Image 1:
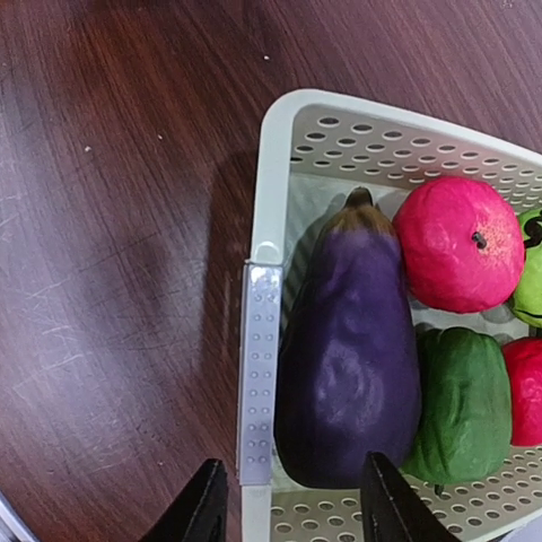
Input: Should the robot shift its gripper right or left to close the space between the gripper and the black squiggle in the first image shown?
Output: right
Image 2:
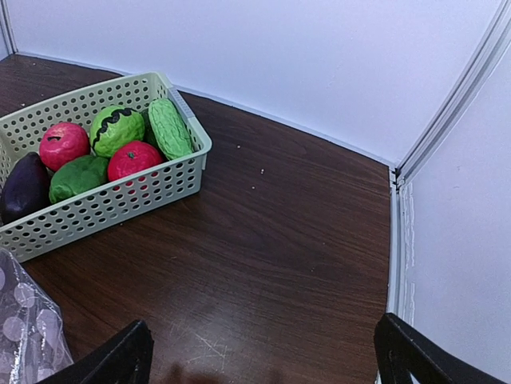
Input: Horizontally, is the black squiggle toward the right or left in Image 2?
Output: left
